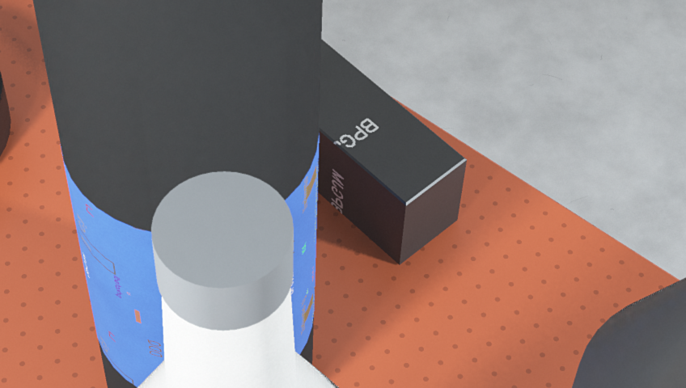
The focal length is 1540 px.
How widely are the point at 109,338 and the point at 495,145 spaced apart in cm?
104.4

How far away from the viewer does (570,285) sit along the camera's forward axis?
678mm

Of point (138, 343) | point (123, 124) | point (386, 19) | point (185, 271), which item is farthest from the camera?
point (386, 19)

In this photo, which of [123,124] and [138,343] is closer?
[123,124]

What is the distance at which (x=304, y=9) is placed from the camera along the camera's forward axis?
45.1cm

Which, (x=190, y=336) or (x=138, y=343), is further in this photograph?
(x=138, y=343)

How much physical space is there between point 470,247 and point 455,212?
1.7 cm

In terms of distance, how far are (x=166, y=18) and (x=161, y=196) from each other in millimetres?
74

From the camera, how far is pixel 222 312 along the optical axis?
0.323 m

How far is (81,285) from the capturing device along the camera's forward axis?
0.670 metres

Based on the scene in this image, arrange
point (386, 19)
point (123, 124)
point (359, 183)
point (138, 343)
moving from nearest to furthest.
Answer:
point (123, 124)
point (138, 343)
point (359, 183)
point (386, 19)

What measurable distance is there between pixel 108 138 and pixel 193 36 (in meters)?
0.053

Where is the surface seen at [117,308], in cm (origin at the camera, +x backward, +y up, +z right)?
(-55.4, -4.1, -8.1)

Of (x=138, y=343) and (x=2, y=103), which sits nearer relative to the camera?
(x=138, y=343)

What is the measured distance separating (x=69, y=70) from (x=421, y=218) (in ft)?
0.809

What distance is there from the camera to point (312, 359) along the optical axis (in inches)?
25.66

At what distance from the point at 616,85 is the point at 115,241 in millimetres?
1196

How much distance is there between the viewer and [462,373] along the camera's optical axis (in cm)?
65.0

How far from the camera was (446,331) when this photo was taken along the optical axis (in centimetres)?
66.2

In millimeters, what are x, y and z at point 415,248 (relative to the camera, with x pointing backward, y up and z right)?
(-681, -24, 32)

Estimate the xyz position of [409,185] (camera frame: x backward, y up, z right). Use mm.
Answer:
(-649, 4, 28)

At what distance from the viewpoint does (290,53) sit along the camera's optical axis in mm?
453

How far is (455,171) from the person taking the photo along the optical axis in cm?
65.9
